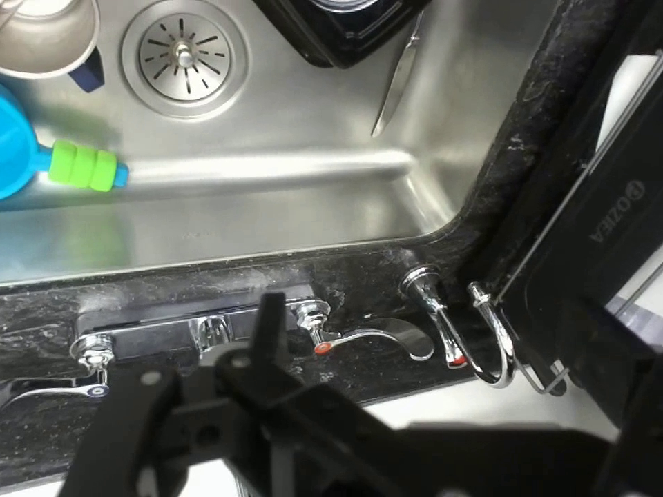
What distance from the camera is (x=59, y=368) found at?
496 millimetres

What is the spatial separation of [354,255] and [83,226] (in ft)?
0.860

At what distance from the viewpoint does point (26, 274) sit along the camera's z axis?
427 millimetres

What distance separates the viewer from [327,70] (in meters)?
0.512

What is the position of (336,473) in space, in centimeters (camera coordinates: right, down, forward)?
(0.1, 3.7, 8.2)

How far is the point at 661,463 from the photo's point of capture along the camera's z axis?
0.076m

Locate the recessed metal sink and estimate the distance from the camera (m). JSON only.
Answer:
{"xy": [277, 117], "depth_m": 0.536}

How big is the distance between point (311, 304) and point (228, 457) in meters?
0.399

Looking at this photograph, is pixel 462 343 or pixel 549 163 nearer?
pixel 549 163

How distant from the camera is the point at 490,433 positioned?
9.5cm

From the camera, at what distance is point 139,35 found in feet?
1.450

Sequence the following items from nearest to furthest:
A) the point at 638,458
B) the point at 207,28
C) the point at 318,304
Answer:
the point at 638,458 → the point at 207,28 → the point at 318,304

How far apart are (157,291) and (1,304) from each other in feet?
0.400

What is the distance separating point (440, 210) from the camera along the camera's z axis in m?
0.562

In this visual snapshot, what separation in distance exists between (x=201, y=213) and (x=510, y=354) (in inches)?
12.82

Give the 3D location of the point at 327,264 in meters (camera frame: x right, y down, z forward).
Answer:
(-0.004, 0.017, 0.512)

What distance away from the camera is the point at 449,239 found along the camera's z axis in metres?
0.557
